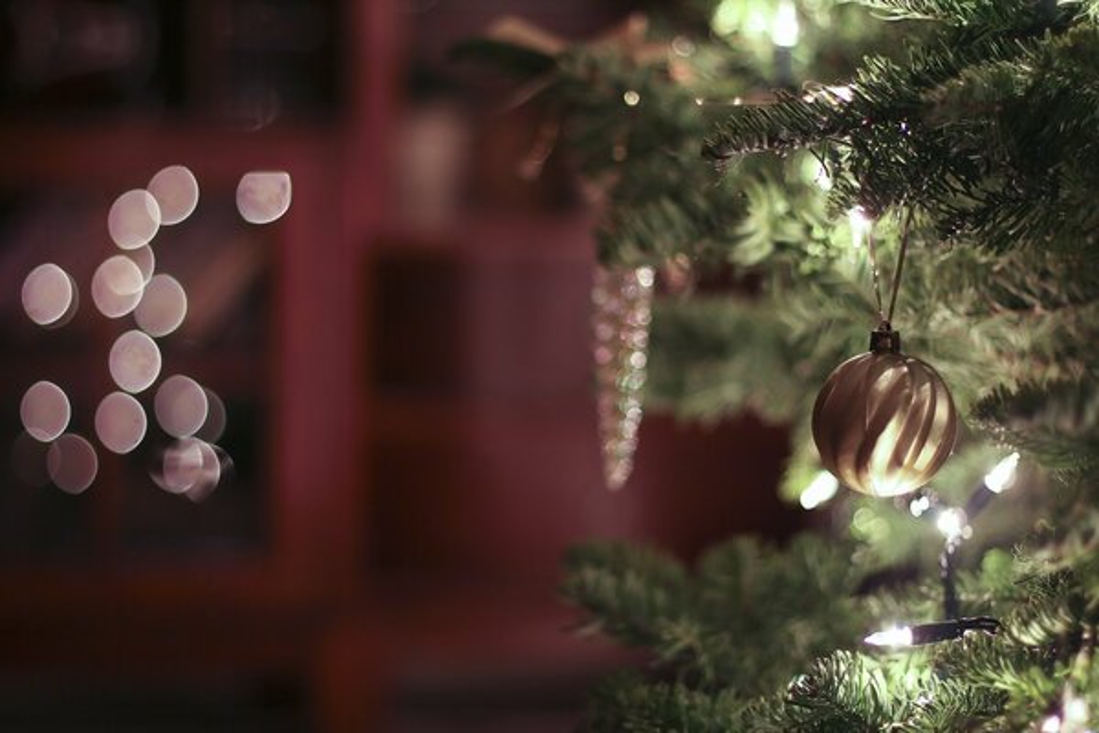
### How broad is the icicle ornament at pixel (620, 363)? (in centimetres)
2.7 cm

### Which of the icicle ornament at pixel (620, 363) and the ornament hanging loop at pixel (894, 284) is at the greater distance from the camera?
the icicle ornament

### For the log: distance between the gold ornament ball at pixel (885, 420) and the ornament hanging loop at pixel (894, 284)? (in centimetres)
7.2 cm

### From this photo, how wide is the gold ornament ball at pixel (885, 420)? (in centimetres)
6.4 cm

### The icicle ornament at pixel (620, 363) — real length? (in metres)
0.114 m

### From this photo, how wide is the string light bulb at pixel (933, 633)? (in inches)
0.3 in

